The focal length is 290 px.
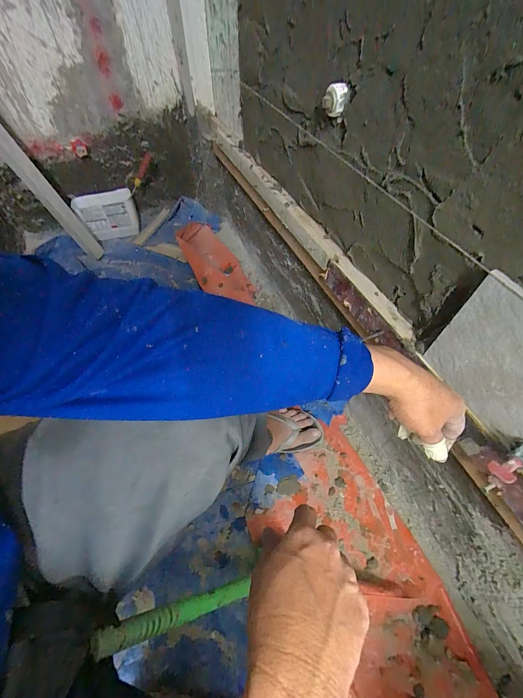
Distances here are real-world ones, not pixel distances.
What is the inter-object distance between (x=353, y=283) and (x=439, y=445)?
0.943ft

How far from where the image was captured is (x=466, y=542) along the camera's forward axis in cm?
50.3

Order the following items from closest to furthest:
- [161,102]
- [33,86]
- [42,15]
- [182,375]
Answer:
[182,375], [42,15], [33,86], [161,102]

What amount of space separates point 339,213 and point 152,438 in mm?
471

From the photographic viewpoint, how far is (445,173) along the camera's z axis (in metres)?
0.321

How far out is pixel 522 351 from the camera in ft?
0.939

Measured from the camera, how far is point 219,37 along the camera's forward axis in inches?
29.23

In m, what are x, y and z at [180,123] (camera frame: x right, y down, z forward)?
(-0.309, -0.859, 1.113)

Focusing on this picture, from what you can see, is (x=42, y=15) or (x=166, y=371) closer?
(x=166, y=371)

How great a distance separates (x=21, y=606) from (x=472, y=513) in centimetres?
58.5

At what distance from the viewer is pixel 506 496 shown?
1.143ft

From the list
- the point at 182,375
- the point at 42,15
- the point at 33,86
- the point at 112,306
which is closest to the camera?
the point at 112,306

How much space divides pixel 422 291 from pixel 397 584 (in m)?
0.555

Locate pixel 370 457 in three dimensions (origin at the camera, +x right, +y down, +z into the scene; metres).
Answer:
(0.264, 0.263, 0.709)

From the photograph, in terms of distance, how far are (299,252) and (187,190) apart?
0.837 metres

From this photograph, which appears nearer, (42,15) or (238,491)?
(238,491)

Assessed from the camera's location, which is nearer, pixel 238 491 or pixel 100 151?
pixel 238 491

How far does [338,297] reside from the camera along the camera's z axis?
0.558m

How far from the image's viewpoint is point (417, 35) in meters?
0.300

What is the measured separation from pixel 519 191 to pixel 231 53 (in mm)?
811

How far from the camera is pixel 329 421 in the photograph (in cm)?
74.1

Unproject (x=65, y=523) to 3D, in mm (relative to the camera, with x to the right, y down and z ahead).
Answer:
(-179, 159, 267)

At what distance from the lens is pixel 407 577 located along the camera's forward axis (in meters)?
0.566
